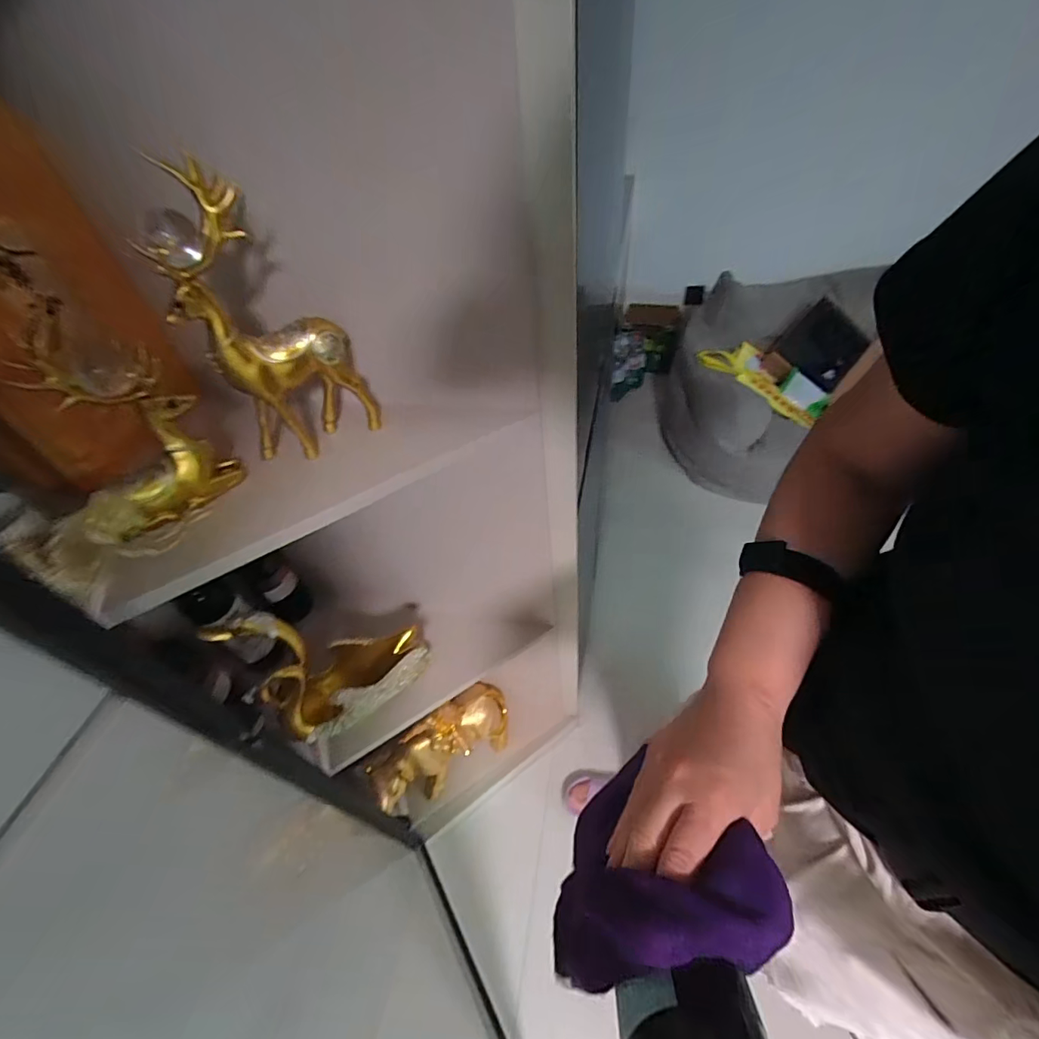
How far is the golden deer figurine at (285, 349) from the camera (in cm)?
41.5
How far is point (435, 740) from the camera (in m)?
1.02
